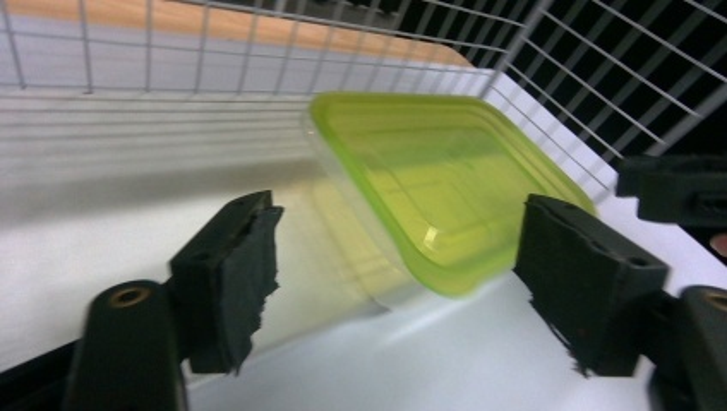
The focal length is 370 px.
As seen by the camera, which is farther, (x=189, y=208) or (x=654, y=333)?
(x=189, y=208)

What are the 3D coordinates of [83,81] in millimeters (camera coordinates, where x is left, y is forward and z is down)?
(146, 192, -65)

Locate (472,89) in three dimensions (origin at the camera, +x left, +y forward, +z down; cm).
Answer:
(-12.4, 42.5, -13.3)

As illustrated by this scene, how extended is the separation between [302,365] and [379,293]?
47mm

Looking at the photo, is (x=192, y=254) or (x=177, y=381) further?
(x=192, y=254)

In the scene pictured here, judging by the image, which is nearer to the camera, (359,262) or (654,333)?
(654,333)

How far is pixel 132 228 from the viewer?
0.489 ft

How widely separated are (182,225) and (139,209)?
18 millimetres

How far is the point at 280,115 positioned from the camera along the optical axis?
23.9 cm

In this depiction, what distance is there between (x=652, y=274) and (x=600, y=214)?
342mm

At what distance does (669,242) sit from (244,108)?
1.396ft

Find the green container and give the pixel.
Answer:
(446,185)

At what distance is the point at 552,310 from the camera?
88mm

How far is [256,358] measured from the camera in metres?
0.146

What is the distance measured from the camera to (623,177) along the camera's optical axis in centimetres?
20.2

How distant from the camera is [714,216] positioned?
168mm

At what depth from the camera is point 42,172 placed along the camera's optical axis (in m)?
0.150

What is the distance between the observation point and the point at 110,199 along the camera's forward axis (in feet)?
0.503
